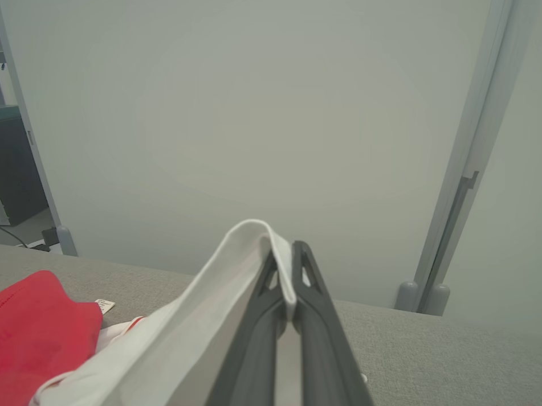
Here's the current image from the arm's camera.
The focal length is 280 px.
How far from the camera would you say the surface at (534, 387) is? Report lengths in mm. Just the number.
239
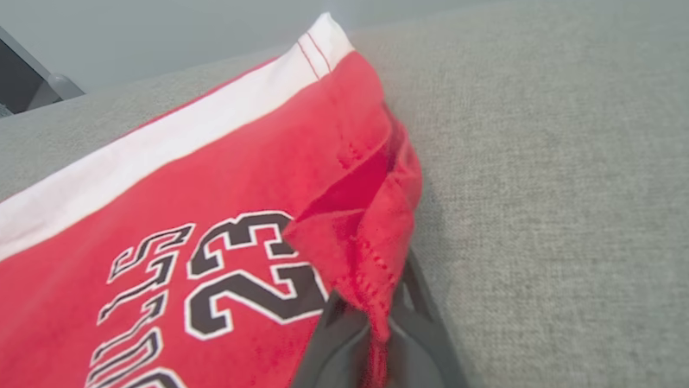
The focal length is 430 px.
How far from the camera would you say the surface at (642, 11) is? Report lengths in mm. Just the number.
169
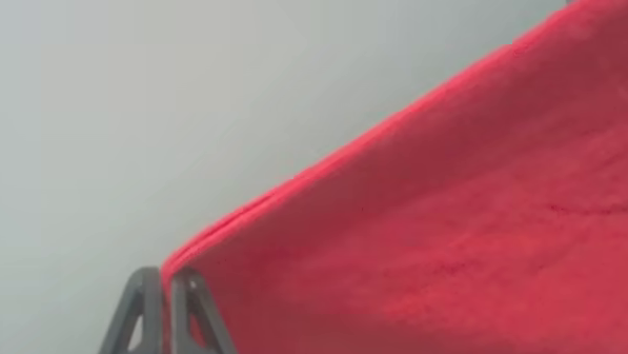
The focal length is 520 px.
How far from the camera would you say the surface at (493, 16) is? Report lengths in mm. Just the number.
706
